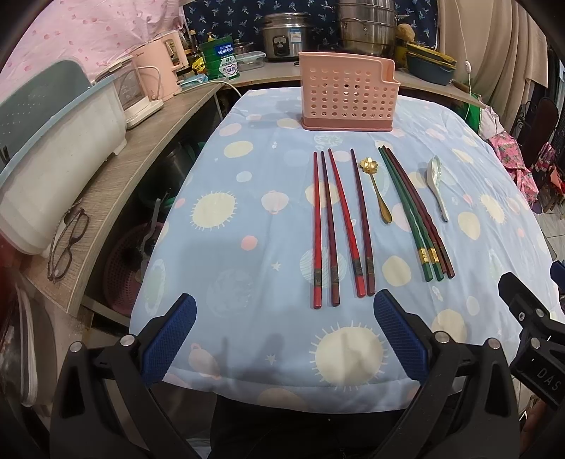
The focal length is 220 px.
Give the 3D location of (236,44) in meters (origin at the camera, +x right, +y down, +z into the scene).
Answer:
(-0.244, -0.972, 0.816)

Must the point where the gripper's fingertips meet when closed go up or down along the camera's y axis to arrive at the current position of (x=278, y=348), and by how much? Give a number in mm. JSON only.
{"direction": "down", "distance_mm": 72}

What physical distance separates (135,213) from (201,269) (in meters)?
0.539

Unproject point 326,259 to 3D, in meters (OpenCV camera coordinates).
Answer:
(0.045, 0.031, 0.222)

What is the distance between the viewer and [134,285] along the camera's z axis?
537 mm

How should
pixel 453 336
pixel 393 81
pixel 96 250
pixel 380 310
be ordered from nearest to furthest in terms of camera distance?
1. pixel 380 310
2. pixel 453 336
3. pixel 96 250
4. pixel 393 81

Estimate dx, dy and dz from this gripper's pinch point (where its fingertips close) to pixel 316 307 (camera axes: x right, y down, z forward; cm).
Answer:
(3.1, 3.9, 6.2)

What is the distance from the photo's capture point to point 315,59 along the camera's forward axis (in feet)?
0.871

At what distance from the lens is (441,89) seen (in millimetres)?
541

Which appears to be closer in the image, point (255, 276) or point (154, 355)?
point (154, 355)

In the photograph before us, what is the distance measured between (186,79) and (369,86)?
0.776 meters

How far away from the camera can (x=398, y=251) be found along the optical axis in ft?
0.710

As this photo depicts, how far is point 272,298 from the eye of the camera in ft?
0.665

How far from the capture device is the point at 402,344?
0.073 m

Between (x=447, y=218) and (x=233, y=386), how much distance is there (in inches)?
12.64

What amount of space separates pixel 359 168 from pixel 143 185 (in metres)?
0.634

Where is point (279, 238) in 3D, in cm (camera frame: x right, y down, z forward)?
(-0.4, 1.0, 24.2)

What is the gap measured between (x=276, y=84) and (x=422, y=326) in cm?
77.5

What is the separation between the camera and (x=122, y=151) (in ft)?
1.200

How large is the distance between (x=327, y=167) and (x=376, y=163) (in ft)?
0.267

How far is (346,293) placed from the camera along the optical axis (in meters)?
0.198

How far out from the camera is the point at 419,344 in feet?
0.198

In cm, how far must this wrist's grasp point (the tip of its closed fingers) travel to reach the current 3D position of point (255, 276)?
9.3

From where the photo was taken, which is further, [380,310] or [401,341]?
[380,310]

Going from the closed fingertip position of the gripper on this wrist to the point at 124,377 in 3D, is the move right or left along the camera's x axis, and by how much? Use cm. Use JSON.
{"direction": "left", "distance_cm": 5.0}

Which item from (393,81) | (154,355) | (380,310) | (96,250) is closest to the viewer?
(154,355)
